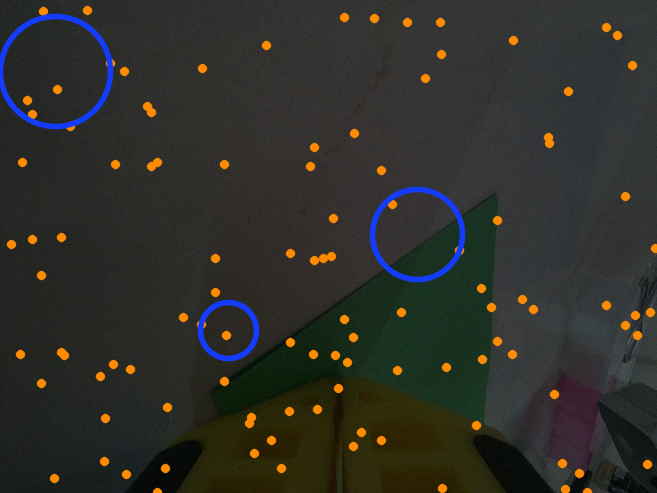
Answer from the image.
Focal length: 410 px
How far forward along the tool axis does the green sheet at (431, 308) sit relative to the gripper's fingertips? Approximately 2.6 centimetres.
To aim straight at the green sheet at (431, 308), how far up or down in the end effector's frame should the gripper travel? 0.6 centimetres up.
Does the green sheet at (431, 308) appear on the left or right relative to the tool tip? Right.
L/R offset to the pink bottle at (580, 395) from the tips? 15.2 centimetres to the right.
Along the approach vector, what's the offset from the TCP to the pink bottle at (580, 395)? Approximately 11.4 centimetres.
